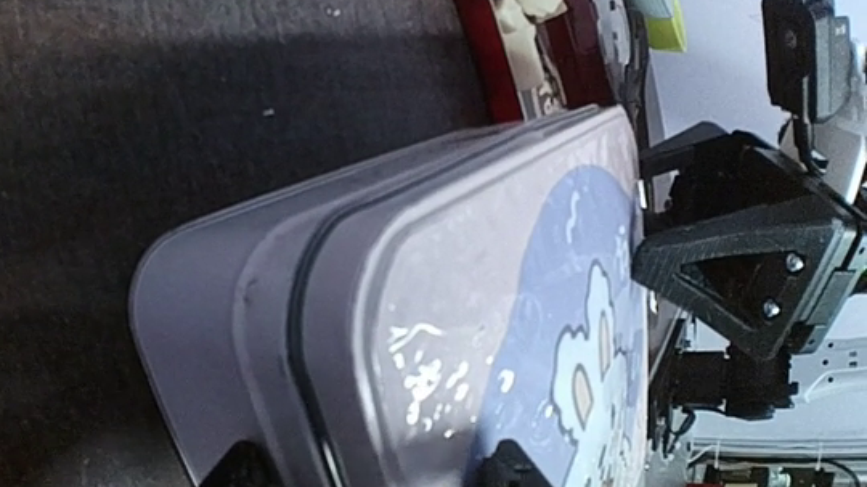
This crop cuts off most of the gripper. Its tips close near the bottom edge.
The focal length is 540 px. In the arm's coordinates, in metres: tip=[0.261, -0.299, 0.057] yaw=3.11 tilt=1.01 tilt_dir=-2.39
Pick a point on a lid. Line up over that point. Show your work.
Lid: pixel (479, 291)
Where the gripper would land: (373, 468)
Error right in the image ≈ 0.007 m
Error up in the image ≈ 0.033 m
Image right, in the arm's axes = (cos(yaw), sin(yaw)) = (cos(3.11), sin(3.11)) = (-1.000, 0.032)
Image up, in the arm's axes = (-sin(yaw), cos(yaw)) = (-0.032, -1.000)
Move = error right × image right + error up × image up = 0.007 × (-1.000, 0.032) + 0.033 × (-0.032, -1.000) = (-0.008, -0.033) m
Goal = tip + move = (0.261, -0.299) + (-0.008, -0.033) = (0.253, -0.332) m
Length of the move = √((-0.008)² + (-0.033)²) = 0.034 m
Already lined up (within 0.02 m)? 0.034 ≥ 0.02, so no
